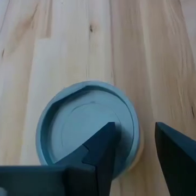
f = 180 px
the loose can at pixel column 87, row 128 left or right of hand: left
